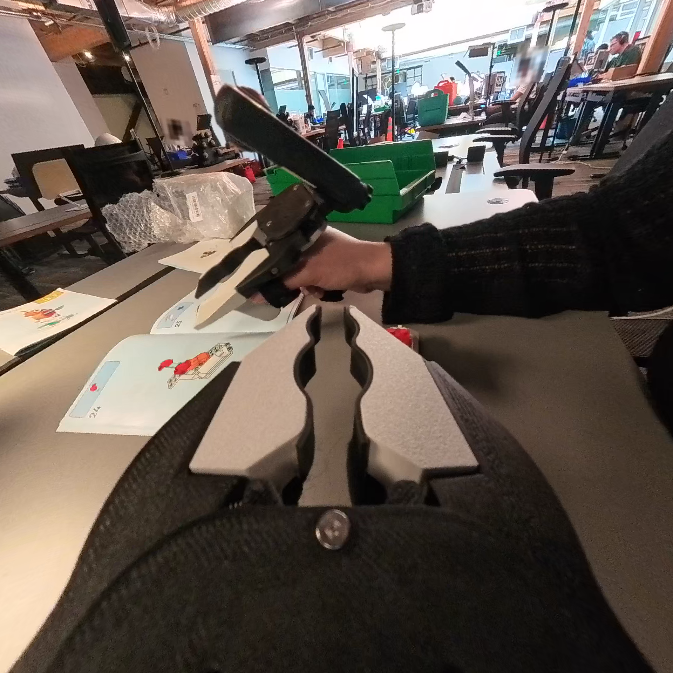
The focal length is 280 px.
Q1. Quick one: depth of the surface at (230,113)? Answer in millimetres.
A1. 175

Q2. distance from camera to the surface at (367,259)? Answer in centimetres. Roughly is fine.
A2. 26

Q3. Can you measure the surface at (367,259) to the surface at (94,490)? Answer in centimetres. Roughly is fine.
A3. 27

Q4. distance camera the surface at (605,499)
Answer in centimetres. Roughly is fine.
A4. 15

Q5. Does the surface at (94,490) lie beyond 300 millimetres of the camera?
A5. No

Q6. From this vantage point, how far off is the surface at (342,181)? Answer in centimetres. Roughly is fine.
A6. 22

